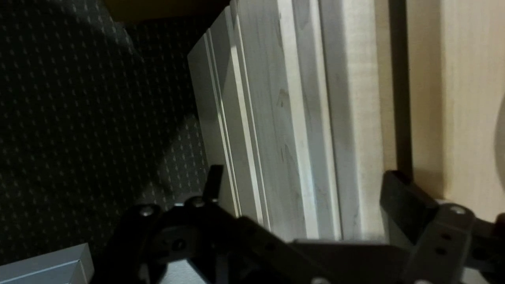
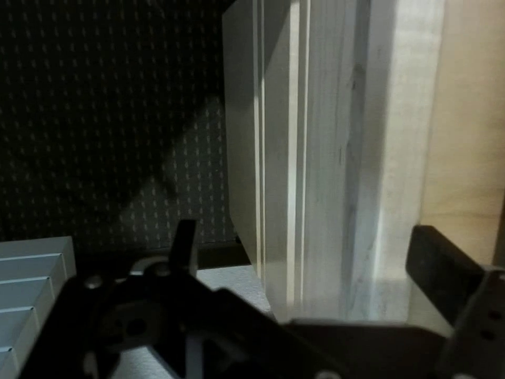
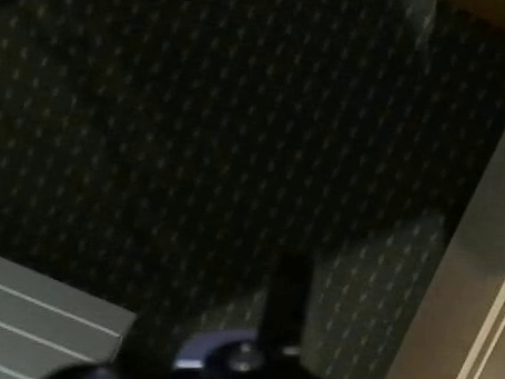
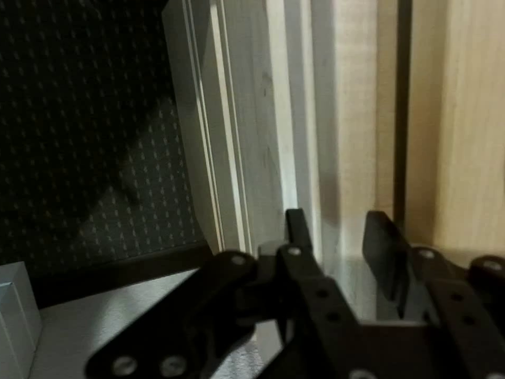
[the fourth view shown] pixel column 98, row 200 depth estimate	795 mm
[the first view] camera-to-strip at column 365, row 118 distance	149 mm
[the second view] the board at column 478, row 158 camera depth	157 mm
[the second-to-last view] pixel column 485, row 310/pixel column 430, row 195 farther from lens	Pixel column 430, row 195
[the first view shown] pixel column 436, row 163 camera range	129 mm
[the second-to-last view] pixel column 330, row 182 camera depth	1015 mm
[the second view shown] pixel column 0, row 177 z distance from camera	750 mm
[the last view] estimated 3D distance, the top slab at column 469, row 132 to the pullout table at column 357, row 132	41 mm
